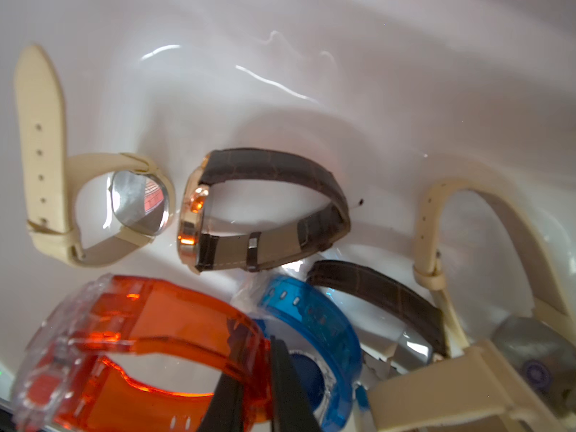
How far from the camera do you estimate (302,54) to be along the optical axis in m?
0.091

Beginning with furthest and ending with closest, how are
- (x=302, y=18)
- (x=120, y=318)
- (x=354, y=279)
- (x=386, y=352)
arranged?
1. (x=386, y=352)
2. (x=354, y=279)
3. (x=302, y=18)
4. (x=120, y=318)

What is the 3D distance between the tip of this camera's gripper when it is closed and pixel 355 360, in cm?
3.9

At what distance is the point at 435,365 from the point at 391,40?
109 millimetres

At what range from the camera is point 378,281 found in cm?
10.9

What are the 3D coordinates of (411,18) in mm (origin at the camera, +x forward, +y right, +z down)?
(87, 41, -63)

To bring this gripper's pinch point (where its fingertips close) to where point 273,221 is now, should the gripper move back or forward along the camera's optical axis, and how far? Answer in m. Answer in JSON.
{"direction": "forward", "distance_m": 0.028}

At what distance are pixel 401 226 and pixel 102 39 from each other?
150mm

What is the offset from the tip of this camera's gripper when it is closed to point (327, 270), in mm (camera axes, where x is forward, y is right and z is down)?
(19, 27, -27)

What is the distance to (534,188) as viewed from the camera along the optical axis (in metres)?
0.103

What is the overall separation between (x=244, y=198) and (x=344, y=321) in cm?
6.9

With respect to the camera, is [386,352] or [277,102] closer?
[277,102]

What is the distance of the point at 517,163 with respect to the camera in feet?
0.328

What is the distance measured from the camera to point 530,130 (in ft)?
0.314

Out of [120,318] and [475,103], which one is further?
[475,103]

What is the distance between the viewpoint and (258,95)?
0.319 feet

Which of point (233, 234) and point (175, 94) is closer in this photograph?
point (175, 94)

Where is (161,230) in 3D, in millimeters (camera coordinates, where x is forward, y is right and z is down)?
(133, -73, 8)

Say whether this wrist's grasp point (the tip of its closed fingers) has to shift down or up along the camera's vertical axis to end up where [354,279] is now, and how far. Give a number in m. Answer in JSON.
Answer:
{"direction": "up", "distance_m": 0.025}

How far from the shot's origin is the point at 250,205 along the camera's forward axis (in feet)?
0.394

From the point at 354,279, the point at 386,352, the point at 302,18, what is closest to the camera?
the point at 302,18

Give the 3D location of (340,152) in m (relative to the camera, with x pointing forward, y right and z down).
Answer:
(0.105, 0.021, -0.025)

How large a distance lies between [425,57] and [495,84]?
25mm

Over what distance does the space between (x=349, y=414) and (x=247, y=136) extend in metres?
0.118

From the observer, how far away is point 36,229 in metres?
0.075

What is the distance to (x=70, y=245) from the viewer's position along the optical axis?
0.080 metres

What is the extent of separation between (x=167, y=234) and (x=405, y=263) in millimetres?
128
